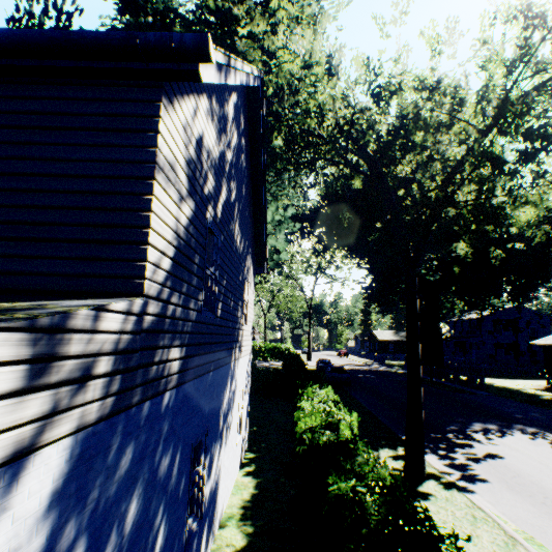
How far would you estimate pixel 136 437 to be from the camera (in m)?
3.02

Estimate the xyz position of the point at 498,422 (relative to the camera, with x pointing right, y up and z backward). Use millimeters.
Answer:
(12117, -7964, -17303)

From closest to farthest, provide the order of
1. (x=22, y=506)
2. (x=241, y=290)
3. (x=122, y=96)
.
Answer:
(x=22, y=506)
(x=122, y=96)
(x=241, y=290)

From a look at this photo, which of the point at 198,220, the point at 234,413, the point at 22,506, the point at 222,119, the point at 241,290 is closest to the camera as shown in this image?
the point at 22,506

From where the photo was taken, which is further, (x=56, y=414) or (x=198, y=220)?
(x=198, y=220)

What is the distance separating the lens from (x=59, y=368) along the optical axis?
2.00 m

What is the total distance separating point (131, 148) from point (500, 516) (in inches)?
431

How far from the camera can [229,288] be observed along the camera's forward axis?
25.2 ft

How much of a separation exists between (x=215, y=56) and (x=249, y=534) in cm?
844

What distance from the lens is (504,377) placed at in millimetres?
41601

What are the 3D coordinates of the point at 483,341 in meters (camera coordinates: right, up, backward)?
(30.96, -9.83, -48.19)

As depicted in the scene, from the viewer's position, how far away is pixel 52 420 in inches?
76.2

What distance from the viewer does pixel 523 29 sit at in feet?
29.0

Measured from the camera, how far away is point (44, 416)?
1.87 meters

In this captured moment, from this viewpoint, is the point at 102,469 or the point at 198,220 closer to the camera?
the point at 102,469

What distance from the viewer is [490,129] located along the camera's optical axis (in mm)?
10507

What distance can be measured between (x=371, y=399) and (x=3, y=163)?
24.1 m

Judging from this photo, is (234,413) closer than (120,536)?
No

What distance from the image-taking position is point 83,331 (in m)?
2.23

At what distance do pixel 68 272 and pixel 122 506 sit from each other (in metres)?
2.16

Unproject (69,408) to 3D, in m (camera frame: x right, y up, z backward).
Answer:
(-1.30, -0.84, -2.09)

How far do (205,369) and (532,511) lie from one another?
9.26m

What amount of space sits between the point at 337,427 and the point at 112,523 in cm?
632
